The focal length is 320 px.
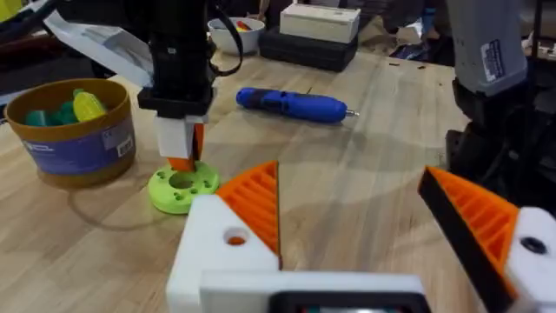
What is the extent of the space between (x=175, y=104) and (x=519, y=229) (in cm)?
28.6

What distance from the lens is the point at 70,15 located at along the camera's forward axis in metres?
0.264

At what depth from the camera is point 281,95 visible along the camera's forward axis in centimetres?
57.6

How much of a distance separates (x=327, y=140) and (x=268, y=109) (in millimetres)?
129

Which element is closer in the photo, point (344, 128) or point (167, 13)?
point (167, 13)

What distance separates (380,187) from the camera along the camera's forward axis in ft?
1.447

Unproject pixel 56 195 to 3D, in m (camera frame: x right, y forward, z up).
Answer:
(-0.277, 0.400, -0.045)

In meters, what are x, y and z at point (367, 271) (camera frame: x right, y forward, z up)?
(0.096, 0.331, -0.117)

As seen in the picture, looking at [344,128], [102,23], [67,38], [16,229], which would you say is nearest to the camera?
[102,23]

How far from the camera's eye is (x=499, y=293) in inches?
5.37

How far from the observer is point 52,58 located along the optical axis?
125.71 inches

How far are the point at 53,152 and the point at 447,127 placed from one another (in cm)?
62.4

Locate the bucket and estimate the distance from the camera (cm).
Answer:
(79, 148), 37.1 cm

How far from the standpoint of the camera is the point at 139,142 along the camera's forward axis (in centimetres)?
50.4

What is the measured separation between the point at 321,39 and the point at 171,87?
586 mm

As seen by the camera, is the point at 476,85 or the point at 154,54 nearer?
the point at 154,54

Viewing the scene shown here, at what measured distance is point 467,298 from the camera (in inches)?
12.28

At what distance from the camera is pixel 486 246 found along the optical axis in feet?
0.483
